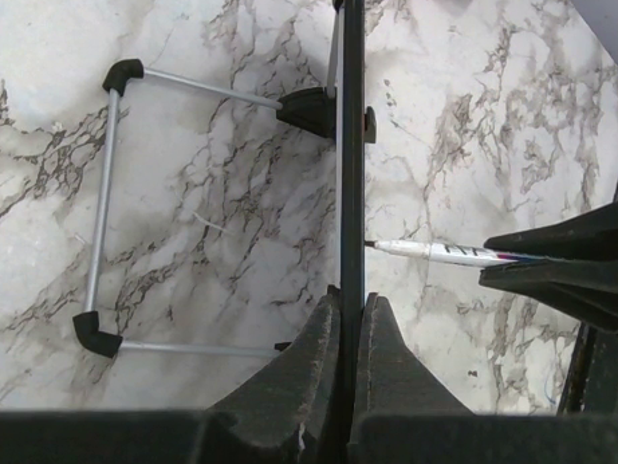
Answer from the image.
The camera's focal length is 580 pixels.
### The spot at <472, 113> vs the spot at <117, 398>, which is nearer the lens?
Closer: the spot at <117, 398>

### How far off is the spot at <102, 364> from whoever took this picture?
The spot at <102, 364> sits about 28.5 cm away.

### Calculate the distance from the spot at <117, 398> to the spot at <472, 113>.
36.7 cm or so.

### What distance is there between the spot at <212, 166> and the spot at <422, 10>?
27.4 cm or so.

